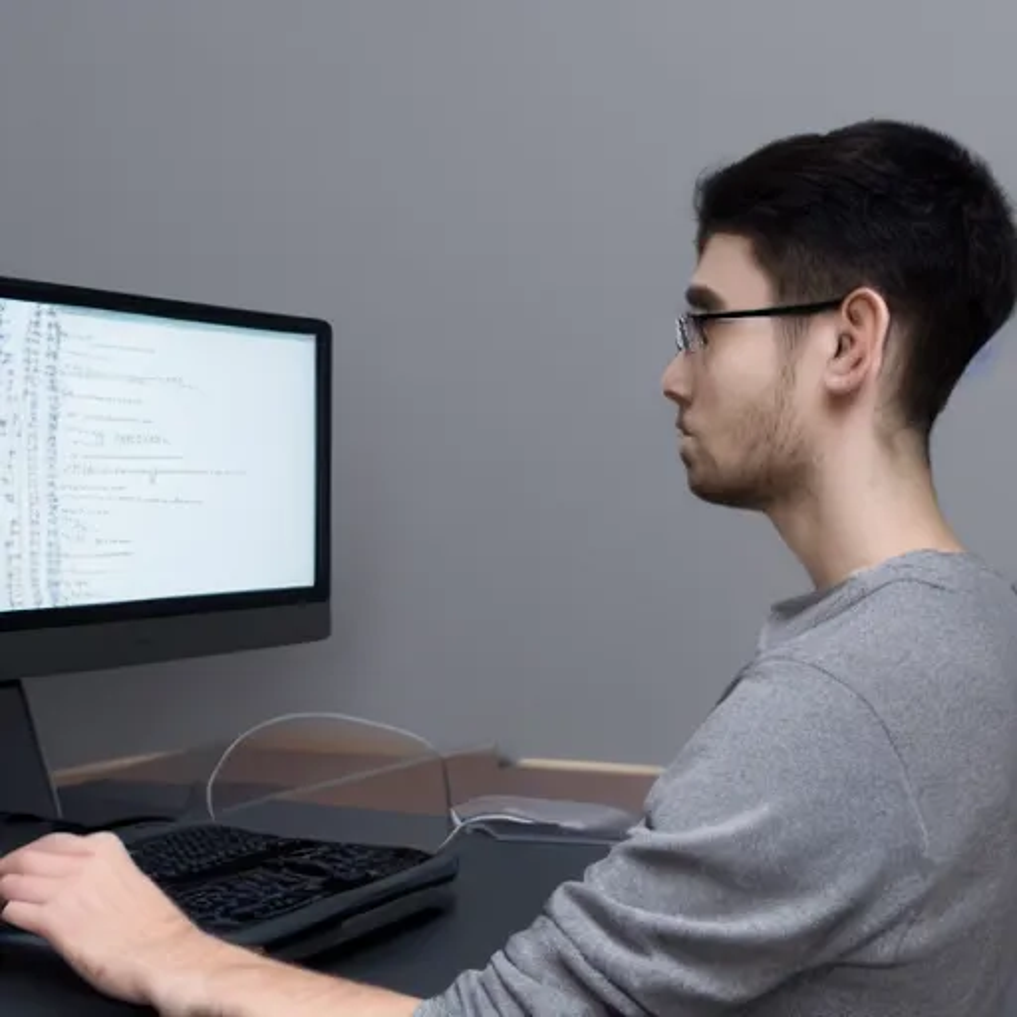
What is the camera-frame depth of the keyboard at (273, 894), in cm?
112.4
